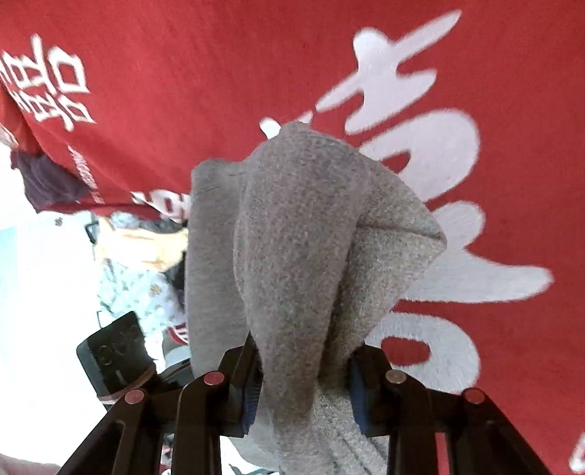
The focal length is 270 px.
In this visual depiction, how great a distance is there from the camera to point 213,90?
0.976 ft

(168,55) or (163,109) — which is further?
(163,109)

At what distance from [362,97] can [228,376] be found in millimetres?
232

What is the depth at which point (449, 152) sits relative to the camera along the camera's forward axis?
14.1cm

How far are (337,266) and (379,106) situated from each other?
168 mm

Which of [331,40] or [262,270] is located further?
[331,40]

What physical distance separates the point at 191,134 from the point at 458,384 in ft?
1.535

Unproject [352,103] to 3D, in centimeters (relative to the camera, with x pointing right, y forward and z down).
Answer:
(5.4, 22.5, -12.5)

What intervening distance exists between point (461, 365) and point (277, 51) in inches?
12.49

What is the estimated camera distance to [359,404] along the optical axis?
7.4 cm

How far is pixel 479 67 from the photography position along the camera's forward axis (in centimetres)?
11.7

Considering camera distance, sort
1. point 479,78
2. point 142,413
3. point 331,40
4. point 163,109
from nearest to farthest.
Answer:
point 142,413, point 479,78, point 331,40, point 163,109

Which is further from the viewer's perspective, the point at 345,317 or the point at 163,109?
the point at 163,109

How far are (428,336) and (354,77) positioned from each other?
0.230 meters

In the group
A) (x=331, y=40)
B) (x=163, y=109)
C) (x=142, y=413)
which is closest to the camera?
(x=142, y=413)

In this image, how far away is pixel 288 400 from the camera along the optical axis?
8.5 cm

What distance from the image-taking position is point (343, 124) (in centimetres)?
23.6

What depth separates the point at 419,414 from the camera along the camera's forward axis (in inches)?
2.30

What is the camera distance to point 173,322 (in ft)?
3.375

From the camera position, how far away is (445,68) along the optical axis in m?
0.137

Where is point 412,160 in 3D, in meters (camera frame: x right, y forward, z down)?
(0.081, 0.168, -0.054)

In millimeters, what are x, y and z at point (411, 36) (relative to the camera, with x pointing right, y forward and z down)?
(92, 156, -164)

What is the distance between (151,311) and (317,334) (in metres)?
1.097
